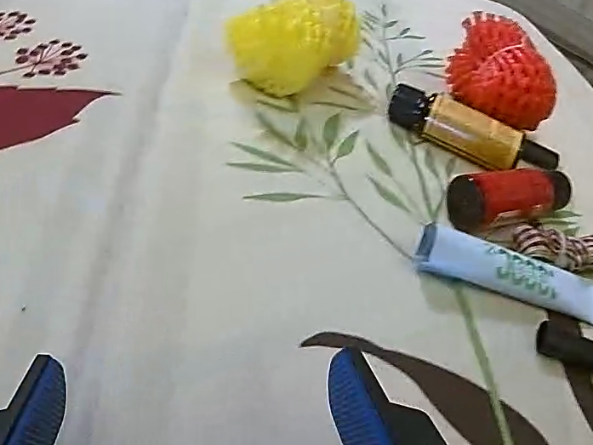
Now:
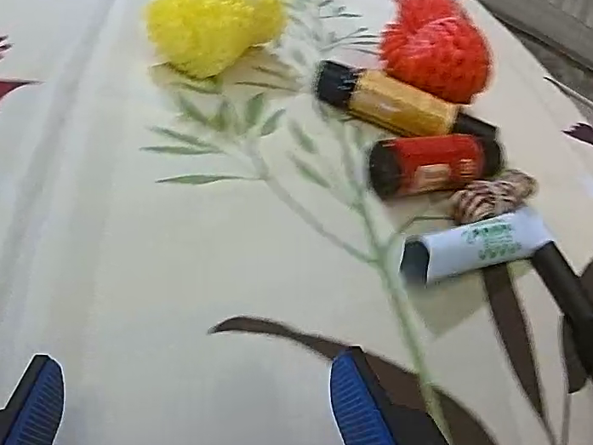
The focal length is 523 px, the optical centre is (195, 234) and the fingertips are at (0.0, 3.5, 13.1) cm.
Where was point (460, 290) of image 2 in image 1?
[528, 313]
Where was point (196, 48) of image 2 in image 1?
[276, 67]
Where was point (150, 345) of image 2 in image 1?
[240, 357]
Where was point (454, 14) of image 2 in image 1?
[520, 42]
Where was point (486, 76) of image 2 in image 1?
[550, 104]
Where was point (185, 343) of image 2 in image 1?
[274, 356]
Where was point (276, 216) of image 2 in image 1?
[357, 236]
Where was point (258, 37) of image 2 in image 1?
[334, 57]
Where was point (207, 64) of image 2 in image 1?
[285, 83]
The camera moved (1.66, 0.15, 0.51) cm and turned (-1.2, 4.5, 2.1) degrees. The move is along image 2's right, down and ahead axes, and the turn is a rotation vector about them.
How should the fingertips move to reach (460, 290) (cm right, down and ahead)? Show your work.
Same point in image 1: (528, 313)
Lens distortion: too large to triangulate
Depth ≈ 17.9 cm
Right of the camera ≈ 10.0 cm
Down from the camera ≈ 2.1 cm
Offset = (right, down, depth) - fingertips = (10.0, 2.1, 17.9) - (0.0, 3.5, 13.1) = (10.0, -1.4, 4.8) cm
Between the fingers? no
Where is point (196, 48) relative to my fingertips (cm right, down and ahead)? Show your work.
Same point in image 1: (276, 67)
Lens distortion: too large to triangulate
Depth ≈ 23.7 cm
Right of the camera ≈ 0.0 cm
Down from the camera ≈ -8.8 cm
Offset = (right, down, depth) - fingertips = (0.0, -8.8, 23.7) - (0.0, 3.5, 13.1) = (0.0, -12.3, 10.6) cm
Between the fingers? no
